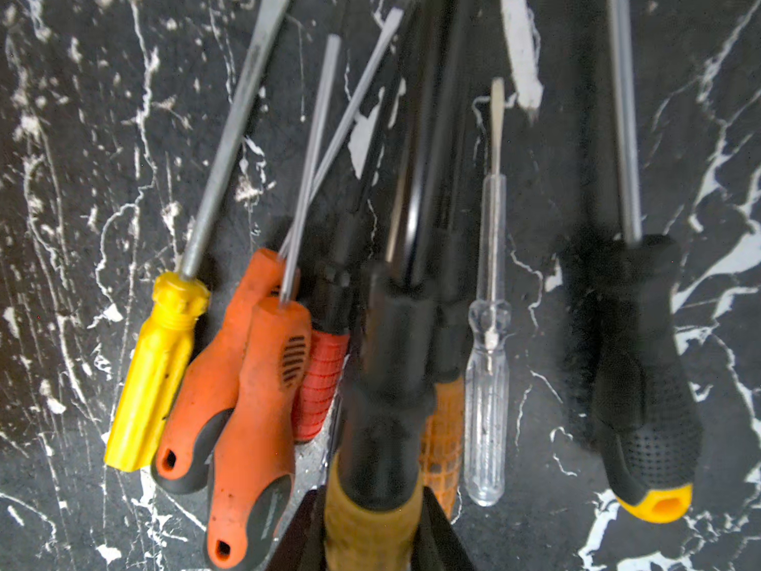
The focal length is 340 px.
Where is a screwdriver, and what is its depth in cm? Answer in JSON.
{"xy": [484, 446], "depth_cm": 11.8}
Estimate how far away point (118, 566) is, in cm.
16.3
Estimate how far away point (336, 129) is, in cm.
10.2
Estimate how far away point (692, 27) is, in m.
0.09
